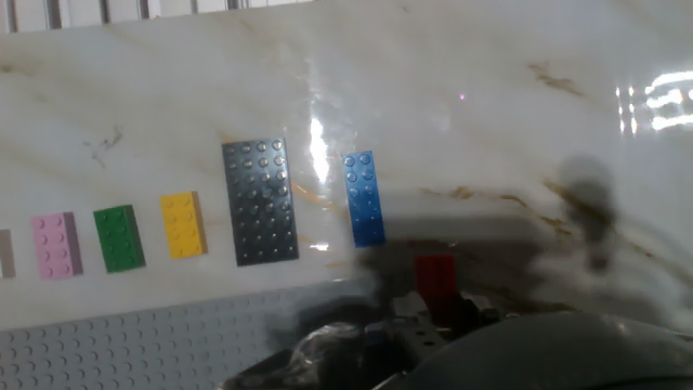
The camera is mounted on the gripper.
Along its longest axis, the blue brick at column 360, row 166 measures 4.8 cm.
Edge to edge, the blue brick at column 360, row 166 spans 1.6 cm.
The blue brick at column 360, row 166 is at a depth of 25.3 cm.
